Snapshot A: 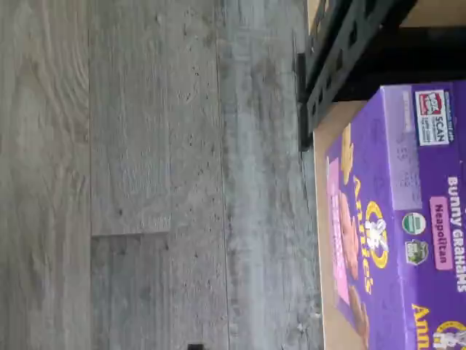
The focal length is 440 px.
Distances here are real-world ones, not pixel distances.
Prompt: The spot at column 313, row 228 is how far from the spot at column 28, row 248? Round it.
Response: 30 cm

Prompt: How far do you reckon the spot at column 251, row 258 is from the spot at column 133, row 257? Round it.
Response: 12 cm

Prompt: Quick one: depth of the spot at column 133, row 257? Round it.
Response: 47 cm

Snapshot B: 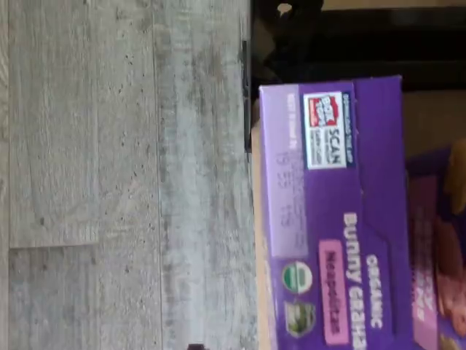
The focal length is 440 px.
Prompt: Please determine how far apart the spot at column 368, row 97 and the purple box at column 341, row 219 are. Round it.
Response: 4 cm

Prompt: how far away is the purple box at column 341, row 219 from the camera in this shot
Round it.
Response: 14 cm

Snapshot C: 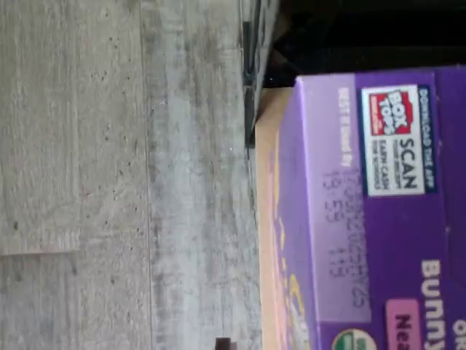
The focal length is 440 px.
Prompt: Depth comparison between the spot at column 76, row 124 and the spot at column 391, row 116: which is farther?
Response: the spot at column 76, row 124

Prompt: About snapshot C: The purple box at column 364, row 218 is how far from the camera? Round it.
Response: 10 cm

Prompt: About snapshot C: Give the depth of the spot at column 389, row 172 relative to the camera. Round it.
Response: 10 cm

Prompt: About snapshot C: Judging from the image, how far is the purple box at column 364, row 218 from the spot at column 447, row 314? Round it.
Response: 3 cm

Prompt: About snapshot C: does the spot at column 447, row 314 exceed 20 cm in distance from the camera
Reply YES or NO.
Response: NO

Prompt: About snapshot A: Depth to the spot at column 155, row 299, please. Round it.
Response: 46 cm

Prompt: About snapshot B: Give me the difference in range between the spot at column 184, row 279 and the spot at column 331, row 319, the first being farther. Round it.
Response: 27 cm

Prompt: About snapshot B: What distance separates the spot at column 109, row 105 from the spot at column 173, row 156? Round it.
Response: 8 cm

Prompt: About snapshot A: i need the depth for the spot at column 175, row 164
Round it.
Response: 47 cm

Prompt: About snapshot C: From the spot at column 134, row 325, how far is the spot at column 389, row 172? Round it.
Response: 32 cm

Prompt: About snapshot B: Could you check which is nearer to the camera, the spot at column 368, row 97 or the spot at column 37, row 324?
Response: the spot at column 368, row 97

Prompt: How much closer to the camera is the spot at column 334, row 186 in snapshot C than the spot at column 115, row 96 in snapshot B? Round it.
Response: 33 cm

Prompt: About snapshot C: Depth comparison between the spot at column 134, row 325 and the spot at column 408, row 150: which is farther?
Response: the spot at column 134, row 325

